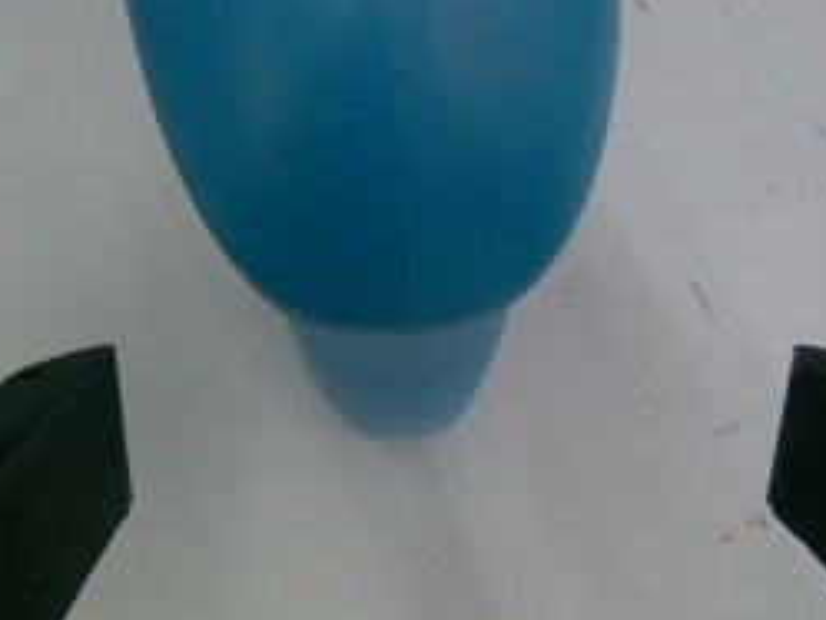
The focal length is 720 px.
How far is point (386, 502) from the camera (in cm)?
21.5
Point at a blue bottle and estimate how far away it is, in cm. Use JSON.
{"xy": [379, 71], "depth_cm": 6.3}
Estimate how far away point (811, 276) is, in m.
0.23
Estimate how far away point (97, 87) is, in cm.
24.9
